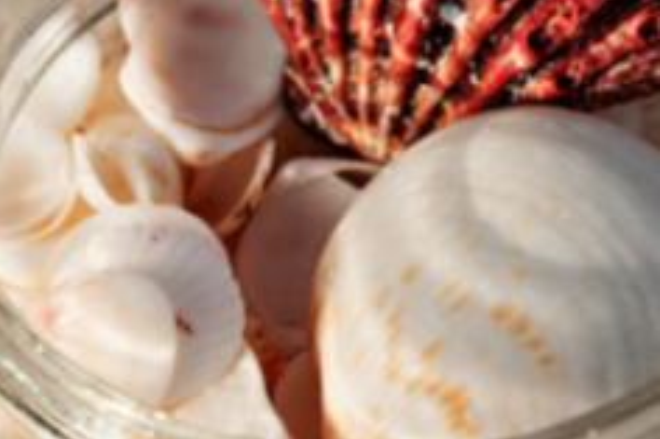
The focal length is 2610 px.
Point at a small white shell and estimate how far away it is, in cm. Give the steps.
Pixel: (292, 244)
Edges: (269, 334), (320, 160)
Size in the image = sqrt((320 - 269)^2 + (334 - 160)^2) = 181 px
Actual size ≈ 1.9 cm
Distance from the camera = focal length * actual size / size in the image = 2610 * 1.9 / 181 = 27.4 cm
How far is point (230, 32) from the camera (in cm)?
28.8
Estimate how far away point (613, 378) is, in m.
0.242
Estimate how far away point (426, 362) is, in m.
0.245
